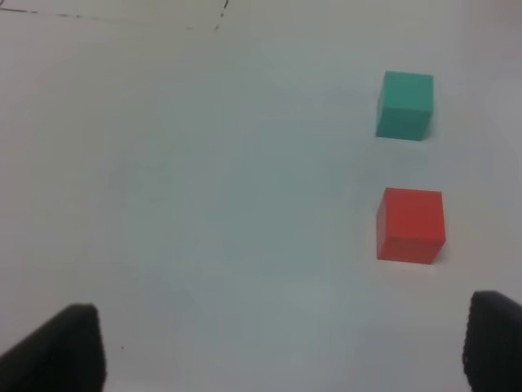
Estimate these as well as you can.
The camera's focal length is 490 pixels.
To drag a selection box from the center of the red cube seen at column 410, row 214 to the center of the teal cube seen at column 404, row 112 in top-origin pixel coordinates, would the y displacement be negative or positive?
Negative.
Is the red cube seen at column 410, row 214's pixel x-coordinate greater than half the image width?
Yes.
